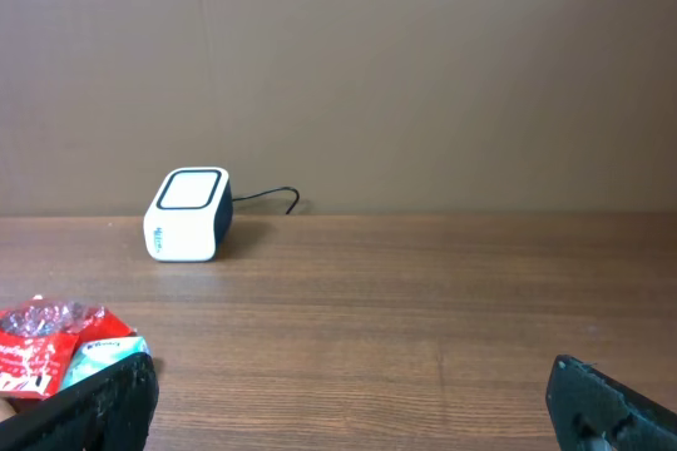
The forward distance from the fingertips along the tool axis to the red bag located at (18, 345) is 6in.
From the hand's current position, the red bag is to the left.
